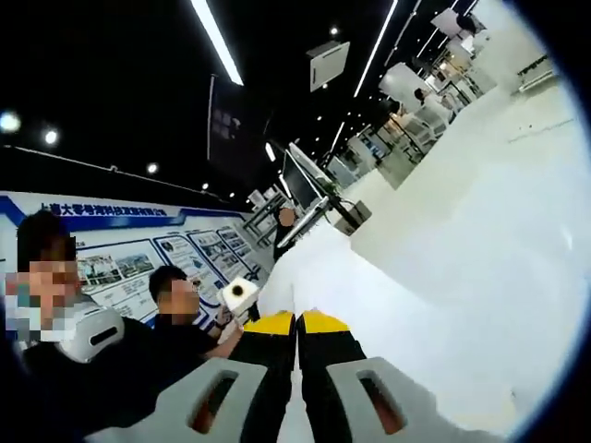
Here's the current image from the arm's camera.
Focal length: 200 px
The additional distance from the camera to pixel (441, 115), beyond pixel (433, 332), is 167.9 centimeters.
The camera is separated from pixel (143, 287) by 122.2 centimeters.
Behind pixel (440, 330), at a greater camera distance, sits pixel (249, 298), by 24.7 centimeters.
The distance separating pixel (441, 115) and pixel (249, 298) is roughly 302.6 centimeters.
